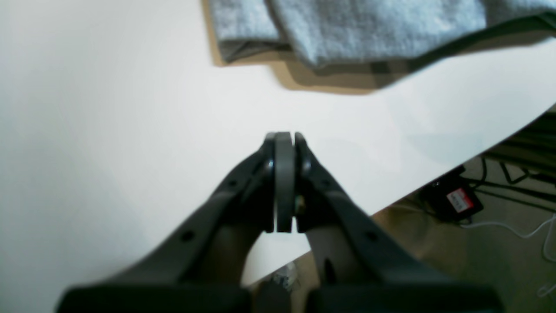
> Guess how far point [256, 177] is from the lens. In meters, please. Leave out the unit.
0.091
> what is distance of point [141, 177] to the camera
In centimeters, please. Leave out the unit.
18.6
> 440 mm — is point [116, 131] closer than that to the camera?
Yes.
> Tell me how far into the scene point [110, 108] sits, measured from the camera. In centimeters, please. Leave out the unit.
17.6
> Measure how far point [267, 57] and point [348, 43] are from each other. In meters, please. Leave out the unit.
0.052
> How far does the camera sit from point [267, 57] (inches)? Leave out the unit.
6.1
